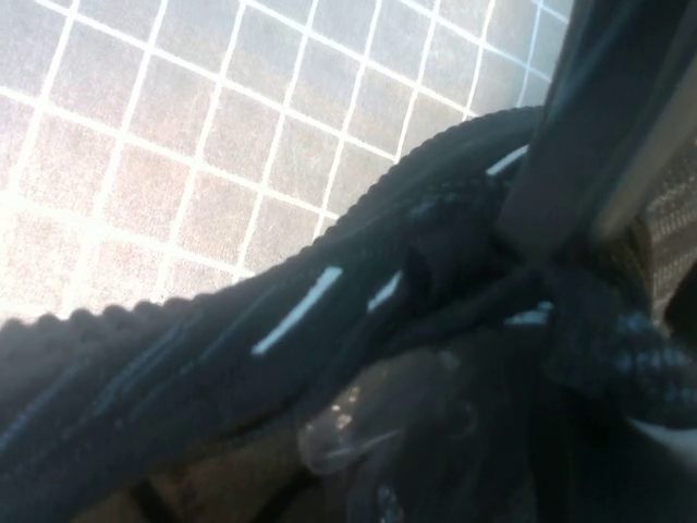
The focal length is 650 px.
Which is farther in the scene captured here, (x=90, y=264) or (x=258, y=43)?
(x=258, y=43)

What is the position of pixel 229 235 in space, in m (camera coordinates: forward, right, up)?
(0.362, -0.061, 0.018)

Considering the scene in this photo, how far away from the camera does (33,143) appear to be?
318mm

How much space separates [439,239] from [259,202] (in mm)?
241

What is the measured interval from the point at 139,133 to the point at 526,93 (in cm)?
26.6

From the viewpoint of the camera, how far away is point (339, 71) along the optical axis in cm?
39.3

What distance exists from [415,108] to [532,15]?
0.12m

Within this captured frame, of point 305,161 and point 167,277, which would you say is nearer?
point 167,277

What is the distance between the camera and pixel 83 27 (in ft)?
1.08

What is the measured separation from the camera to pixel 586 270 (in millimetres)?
118

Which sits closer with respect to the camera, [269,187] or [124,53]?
[124,53]

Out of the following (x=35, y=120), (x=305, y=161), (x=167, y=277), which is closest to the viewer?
(x=35, y=120)

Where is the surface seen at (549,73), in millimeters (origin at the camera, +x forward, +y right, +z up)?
(467, 149, 139)

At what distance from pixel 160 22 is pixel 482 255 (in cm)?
27.2

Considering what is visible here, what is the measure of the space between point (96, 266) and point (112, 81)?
3.72 inches

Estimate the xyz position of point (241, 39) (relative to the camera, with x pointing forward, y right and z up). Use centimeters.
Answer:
(36.5, -5.4, 12.7)

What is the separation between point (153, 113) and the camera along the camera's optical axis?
344 mm

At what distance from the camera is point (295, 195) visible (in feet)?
1.25

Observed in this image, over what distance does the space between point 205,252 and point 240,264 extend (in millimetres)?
21

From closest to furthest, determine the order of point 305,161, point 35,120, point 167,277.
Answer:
point 35,120
point 167,277
point 305,161

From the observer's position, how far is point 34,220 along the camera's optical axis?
0.32 metres

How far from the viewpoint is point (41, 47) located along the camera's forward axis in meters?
0.32

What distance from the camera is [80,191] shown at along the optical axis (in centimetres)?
32.7
